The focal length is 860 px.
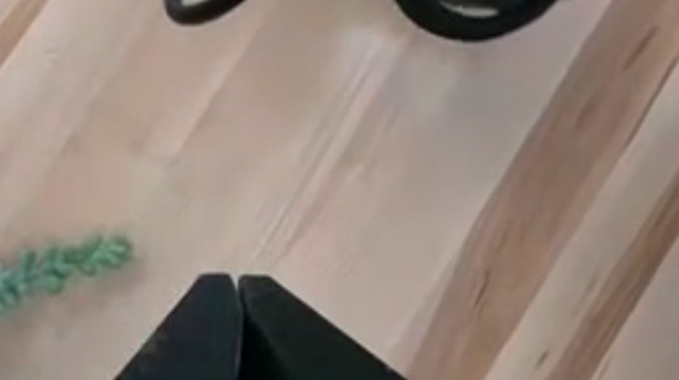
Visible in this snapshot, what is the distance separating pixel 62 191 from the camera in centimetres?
36.6

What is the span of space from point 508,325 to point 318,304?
0.091m

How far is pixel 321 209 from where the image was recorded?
39.8 centimetres

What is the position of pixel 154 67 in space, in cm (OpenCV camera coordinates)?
(-8.4, -5.6, 37.8)

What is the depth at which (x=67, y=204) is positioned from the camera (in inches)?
14.42

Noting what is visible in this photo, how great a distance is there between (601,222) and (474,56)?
3.92 inches

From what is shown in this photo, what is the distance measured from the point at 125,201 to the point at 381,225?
11.8cm

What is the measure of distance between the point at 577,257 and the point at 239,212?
0.534 ft

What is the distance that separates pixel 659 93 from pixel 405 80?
12.6 cm

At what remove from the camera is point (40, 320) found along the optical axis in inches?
14.27

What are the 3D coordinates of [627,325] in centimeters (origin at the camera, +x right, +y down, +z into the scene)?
(13.2, 6.4, 43.9)

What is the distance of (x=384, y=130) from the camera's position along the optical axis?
1.336ft

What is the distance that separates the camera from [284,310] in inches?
3.73

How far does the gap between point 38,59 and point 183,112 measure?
6.9cm

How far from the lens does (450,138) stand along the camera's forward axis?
0.416 meters

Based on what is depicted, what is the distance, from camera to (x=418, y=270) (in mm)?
411

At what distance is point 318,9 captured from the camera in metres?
0.399

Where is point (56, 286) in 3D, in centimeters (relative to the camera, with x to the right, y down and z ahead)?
(-12.4, 4.3, 36.2)
